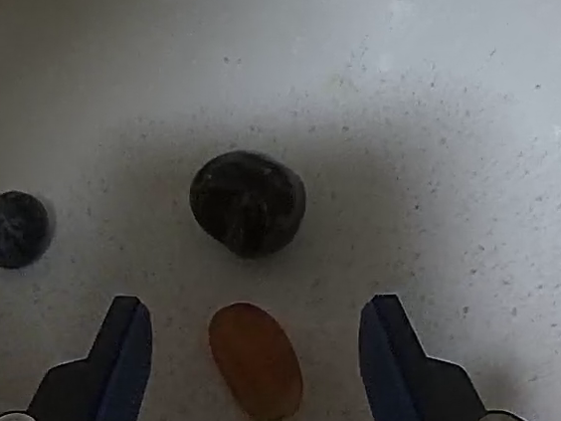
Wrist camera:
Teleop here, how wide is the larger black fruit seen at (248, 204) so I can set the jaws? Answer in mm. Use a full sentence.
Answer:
The true width of the larger black fruit seen at (248, 204) is 30 mm.
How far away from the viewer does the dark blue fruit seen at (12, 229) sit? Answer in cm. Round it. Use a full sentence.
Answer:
From the lens, the dark blue fruit seen at (12, 229) is about 16 cm away.
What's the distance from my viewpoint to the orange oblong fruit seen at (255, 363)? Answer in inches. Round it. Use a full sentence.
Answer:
The estimated depth of the orange oblong fruit seen at (255, 363) from the camera is 5 in.
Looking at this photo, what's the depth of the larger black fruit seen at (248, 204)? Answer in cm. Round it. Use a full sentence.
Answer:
The larger black fruit seen at (248, 204) appears at a camera distance of 15 cm.
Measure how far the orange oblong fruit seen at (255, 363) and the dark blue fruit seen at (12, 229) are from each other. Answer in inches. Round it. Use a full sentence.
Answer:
The dark blue fruit seen at (12, 229) lies at a distance from the orange oblong fruit seen at (255, 363) of about 3 in.
